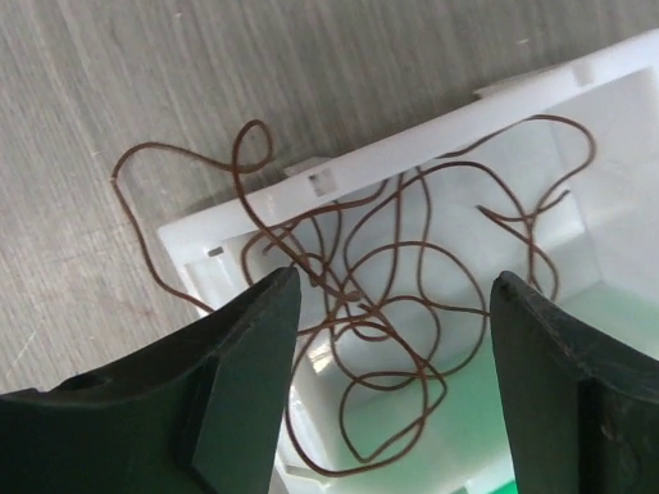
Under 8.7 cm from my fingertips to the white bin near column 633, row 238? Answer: no
